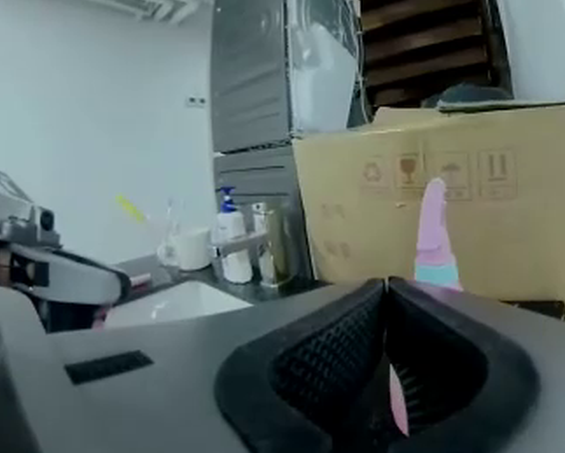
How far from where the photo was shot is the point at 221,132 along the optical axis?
111.1 centimetres

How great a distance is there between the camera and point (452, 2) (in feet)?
3.378

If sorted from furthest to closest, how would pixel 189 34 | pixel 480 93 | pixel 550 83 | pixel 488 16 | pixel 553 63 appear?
pixel 189 34, pixel 488 16, pixel 480 93, pixel 550 83, pixel 553 63

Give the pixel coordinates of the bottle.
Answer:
[432,219]

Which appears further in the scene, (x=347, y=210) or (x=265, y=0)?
(x=265, y=0)

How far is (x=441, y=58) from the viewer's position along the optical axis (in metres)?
1.517

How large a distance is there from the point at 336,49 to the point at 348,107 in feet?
0.796

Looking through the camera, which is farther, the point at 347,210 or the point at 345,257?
the point at 345,257

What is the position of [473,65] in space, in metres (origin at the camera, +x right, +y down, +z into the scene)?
(1.405, -1.198, 1.391)

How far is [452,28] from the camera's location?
1.231 meters

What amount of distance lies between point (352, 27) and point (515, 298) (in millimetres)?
1258

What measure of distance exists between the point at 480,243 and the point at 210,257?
2.079ft

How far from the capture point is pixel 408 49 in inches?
60.24

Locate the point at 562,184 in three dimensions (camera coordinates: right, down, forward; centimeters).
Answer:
(32.2, -2.5, 19.7)

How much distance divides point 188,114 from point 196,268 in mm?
2237

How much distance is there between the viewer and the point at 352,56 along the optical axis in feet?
3.113

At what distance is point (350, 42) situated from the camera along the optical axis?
3.160 ft

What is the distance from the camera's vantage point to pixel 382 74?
193.3 cm
